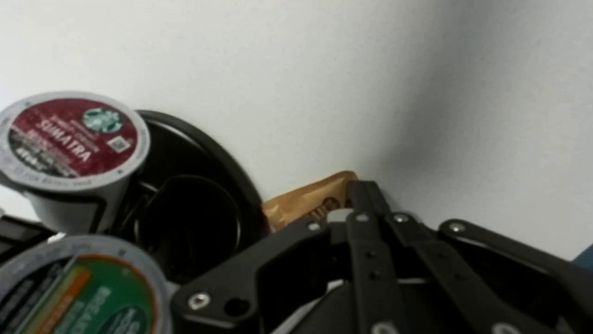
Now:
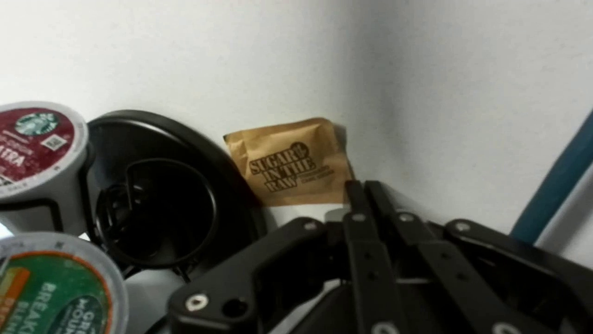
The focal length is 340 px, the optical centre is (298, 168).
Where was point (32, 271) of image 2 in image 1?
[92, 273]
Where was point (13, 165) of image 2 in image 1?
[79, 159]
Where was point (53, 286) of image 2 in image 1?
[108, 292]
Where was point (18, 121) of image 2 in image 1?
[85, 114]
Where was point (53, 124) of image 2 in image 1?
[118, 125]
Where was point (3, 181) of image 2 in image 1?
[69, 173]
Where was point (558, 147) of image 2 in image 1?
hidden
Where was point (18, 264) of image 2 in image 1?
[82, 265]
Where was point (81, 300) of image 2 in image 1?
[130, 310]
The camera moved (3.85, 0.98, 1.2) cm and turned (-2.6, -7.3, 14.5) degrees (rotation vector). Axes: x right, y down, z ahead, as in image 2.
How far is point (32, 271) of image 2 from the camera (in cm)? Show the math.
Same point in image 1: (92, 273)
Lens distortion: small
Without the rotation = (92, 273) rotated by (2.6, 7.3, -14.5) degrees = (177, 290)
Disparity in x = 177 − 32 = 145 px
Pixels from centre = 177 − 298 = -121 px
Depth = (focal length × move right − pixels from centre × move ahead) / disparity = (340 × 3.85 − (-121) × 1.2) / 145 = (1309 − (-145.2)) / 145 = 1454.2 / 145 = 10.0 cm
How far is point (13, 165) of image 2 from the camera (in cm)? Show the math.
Same point in image 1: (79, 159)
Lens distortion: small
Without the rotation = (79, 159) rotated by (2.6, 7.3, -14.5) degrees = (138, 191)
Disparity in x = 138 − 13 = 125 px
Pixels from centre = 138 − 298 = -160 px
Depth = (focal length × move right − pixels from centre × move ahead) / disparity = (340 × 3.85 − (-160) × 1.2) / 125 = (1309 − (-192)) / 125 = 1501 / 125 = 12.0 cm
